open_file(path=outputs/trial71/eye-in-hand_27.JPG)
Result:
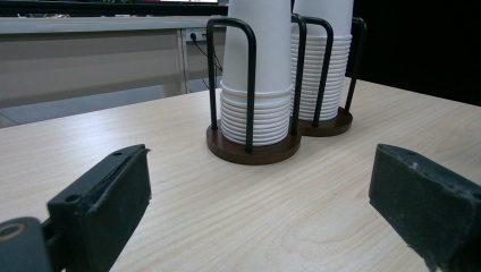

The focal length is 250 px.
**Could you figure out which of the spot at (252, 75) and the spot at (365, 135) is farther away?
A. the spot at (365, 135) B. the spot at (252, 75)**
A. the spot at (365, 135)

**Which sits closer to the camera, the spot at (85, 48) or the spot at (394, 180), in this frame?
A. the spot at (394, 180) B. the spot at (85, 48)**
A. the spot at (394, 180)

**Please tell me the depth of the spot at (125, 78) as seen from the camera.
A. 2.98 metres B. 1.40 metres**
B. 1.40 metres

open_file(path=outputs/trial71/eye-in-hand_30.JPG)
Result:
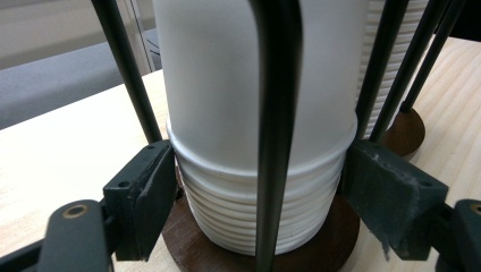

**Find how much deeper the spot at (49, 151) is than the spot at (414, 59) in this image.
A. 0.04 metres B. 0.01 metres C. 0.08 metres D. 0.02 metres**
C. 0.08 metres

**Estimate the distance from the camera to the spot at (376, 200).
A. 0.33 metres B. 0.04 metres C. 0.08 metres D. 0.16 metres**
C. 0.08 metres

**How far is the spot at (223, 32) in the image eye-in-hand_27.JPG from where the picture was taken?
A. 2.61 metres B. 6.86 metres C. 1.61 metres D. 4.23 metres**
C. 1.61 metres

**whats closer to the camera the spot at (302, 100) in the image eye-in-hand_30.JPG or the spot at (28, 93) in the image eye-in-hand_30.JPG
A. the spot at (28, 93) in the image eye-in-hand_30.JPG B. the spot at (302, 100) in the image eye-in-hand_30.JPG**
B. the spot at (302, 100) in the image eye-in-hand_30.JPG

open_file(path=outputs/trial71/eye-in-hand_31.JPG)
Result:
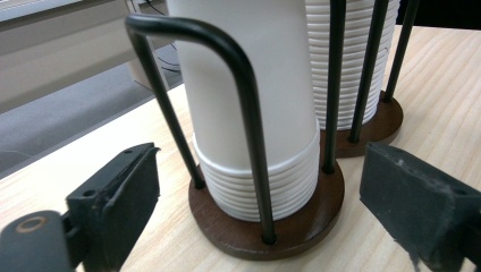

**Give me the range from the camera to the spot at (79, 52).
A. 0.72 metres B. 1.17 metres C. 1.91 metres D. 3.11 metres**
B. 1.17 metres

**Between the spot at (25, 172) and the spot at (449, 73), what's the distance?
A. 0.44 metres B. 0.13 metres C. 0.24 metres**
A. 0.44 metres

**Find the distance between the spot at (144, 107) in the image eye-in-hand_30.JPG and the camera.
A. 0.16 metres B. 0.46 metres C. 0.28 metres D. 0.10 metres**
D. 0.10 metres

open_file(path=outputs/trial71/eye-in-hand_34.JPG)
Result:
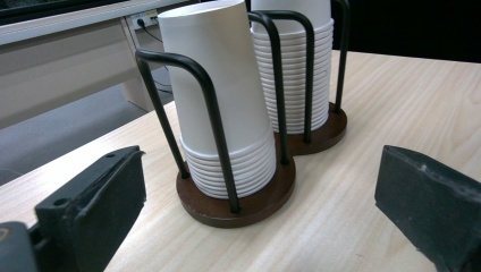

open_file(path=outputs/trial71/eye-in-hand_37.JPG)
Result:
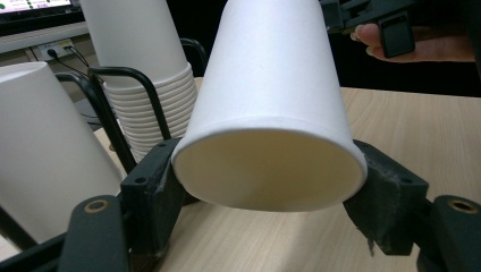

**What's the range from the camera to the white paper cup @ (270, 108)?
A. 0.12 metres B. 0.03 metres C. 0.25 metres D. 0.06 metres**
D. 0.06 metres

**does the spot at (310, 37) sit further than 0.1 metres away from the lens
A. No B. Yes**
A. No

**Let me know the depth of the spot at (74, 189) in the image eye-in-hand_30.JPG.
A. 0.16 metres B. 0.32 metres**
A. 0.16 metres

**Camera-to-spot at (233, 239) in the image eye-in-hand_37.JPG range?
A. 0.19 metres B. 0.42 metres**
A. 0.19 metres

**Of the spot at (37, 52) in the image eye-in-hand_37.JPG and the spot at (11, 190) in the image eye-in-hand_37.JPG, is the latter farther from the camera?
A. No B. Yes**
A. No

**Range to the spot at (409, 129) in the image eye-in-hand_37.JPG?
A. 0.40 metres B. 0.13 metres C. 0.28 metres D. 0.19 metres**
C. 0.28 metres

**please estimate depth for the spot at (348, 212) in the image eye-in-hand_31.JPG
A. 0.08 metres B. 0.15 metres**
B. 0.15 metres

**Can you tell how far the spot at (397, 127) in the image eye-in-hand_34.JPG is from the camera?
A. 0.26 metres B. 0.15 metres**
A. 0.26 metres

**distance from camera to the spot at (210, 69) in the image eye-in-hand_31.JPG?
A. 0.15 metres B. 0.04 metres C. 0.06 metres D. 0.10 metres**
D. 0.10 metres

